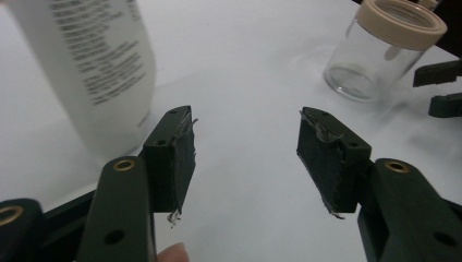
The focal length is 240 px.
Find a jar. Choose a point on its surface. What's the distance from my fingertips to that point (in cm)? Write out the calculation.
Where the fingertips would meet: pixel (241, 120), depth ≈ 10.8 cm
Jar: pixel (394, 30), depth ≈ 21.5 cm
Ahead = object depth − fingertip depth = 21.5 − 10.8 = 10.7 cm
Right of the fingertips ≈ 14.6 cm
Down from the fingertips ≈ -8.8 cm
Straight-line distance = √(ahead² + right² + down²) = √(10.7² + 14.6² + (-8.8)²) = 20.1 cm
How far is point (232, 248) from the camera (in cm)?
15.9
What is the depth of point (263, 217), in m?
0.176
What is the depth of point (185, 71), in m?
0.266
